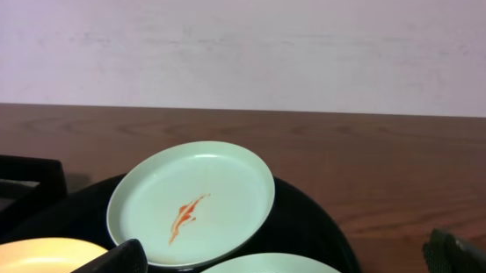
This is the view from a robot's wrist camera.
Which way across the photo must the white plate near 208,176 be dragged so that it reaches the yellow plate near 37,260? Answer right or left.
left
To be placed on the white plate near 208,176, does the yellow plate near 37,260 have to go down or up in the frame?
up
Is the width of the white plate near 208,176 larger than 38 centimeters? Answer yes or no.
no
